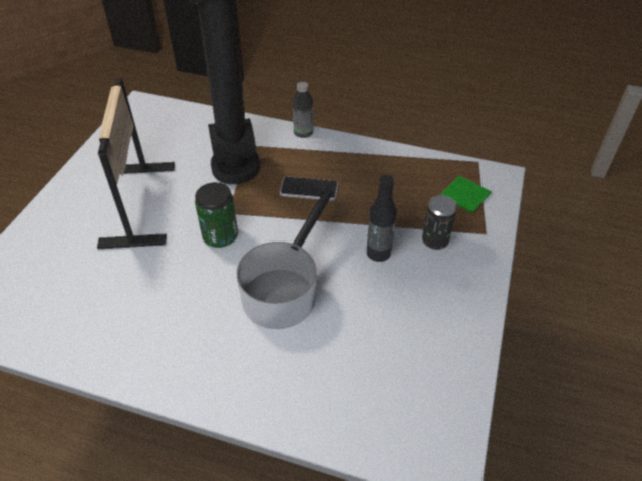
In this image, the depth of the tile at pixel 466,193 is roughly 1.56 m.
In this image, the depth of the bottle at pixel 382,222 is roughly 1.32 m.
In this image, the depth of the phone at pixel 307,187 is roughly 1.57 m.
In this image, the depth of the can at pixel 439,221 is roughly 1.37 m.
In this image, the depth of the surface at 202,131 is roughly 1.75 m.
In this image, the depth of the surface at 92,364 is roughly 1.23 m.
